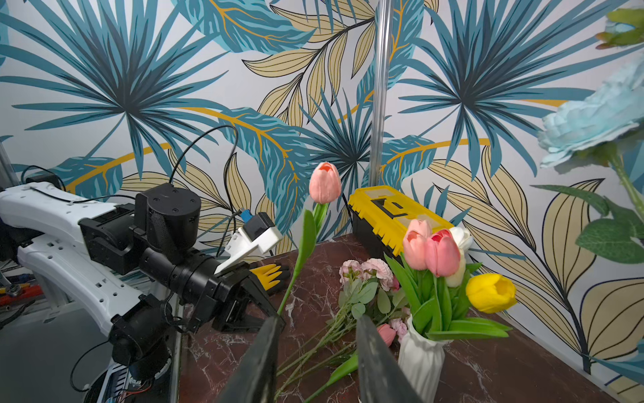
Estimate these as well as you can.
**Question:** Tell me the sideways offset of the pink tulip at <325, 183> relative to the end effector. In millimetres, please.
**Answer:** right: 7 mm

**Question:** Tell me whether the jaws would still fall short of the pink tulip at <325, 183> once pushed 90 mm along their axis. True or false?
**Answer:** true

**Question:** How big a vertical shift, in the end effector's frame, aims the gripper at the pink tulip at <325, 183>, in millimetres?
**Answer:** up: 3 mm

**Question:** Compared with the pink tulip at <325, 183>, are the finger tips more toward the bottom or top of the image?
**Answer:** bottom

